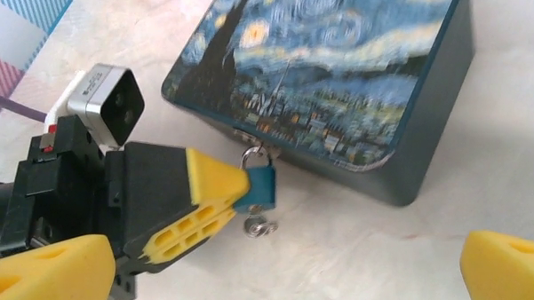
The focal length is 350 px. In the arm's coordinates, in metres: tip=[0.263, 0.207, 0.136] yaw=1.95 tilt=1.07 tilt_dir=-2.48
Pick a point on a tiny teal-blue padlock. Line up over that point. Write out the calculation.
Tiny teal-blue padlock: at (259, 185)
Spot straight below the gripper: (393, 291)
Offset right in the image: about -0.055 m
Offset up in the image: about 0.054 m
Image right, in the arm's axes = (cos(yaw), sin(yaw)) = (cos(1.95), sin(1.95)) = (-0.370, 0.929)
Image up, in the arm's axes = (-sin(yaw), cos(yaw)) = (-0.929, -0.370)
Move = offset right * image right + offset up * image up = -0.055 * (-0.370, 0.929) + 0.054 * (-0.929, -0.370) = (-0.030, -0.071) m
New position = tip + move = (0.263, 0.207) + (-0.030, -0.071) = (0.233, 0.136) m
Length of the move = sqrt((-0.030)^2 + (-0.071)^2) = 0.077 m
Already lined up (within 0.02 m)? 0.077 >= 0.02, so no
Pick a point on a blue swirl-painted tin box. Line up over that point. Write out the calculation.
Blue swirl-painted tin box: at (329, 57)
Spot straight below the gripper: (393, 291)
Offset right in the image: about 0.002 m
Offset up in the image: about 0.108 m
Image right, in the arm's axes = (cos(yaw), sin(yaw)) = (cos(1.95), sin(1.95)) = (-0.370, 0.929)
Image up, in the arm's axes = (-sin(yaw), cos(yaw)) = (-0.929, -0.370)
Move = offset right * image right + offset up * image up = 0.002 * (-0.370, 0.929) + 0.108 * (-0.929, -0.370) = (-0.101, -0.038) m
New position = tip + move = (0.263, 0.207) + (-0.101, -0.038) = (0.162, 0.169) m
Length of the move = sqrt((-0.101)^2 + (-0.038)^2) = 0.108 m
Already lined up (within 0.02 m)? 0.108 >= 0.02, so no
